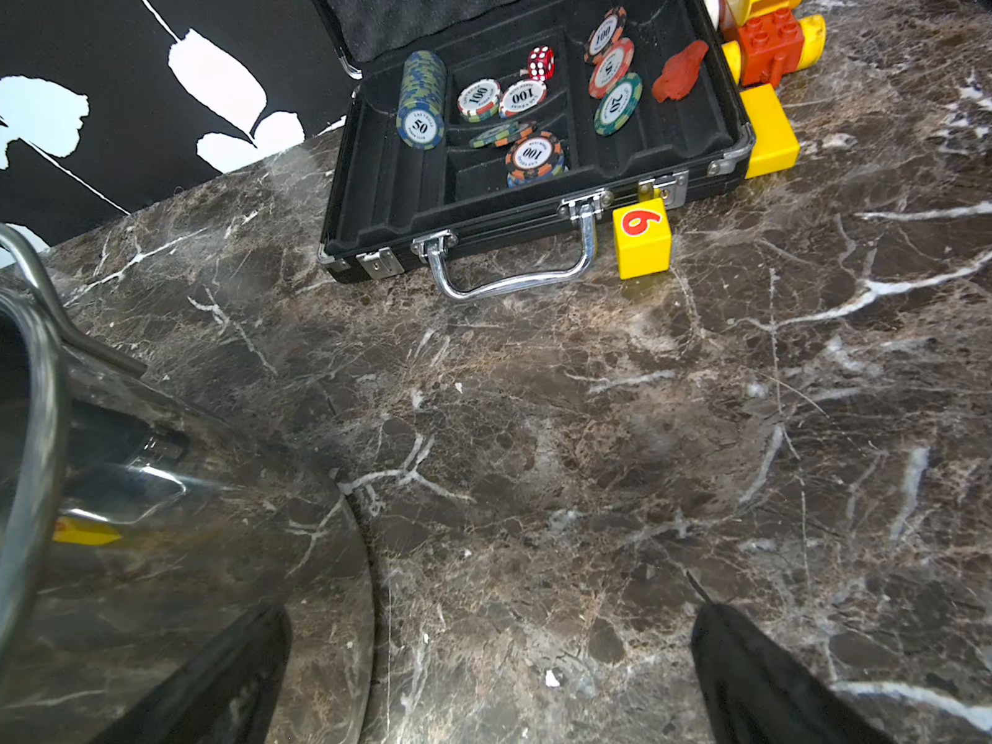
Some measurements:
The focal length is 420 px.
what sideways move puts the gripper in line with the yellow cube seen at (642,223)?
right 8.5 centimeters

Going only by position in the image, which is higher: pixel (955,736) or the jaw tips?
the jaw tips

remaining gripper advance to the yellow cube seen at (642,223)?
18.1 centimeters

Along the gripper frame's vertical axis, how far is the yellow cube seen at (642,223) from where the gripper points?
up 5.8 centimeters

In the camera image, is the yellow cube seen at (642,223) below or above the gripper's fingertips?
above

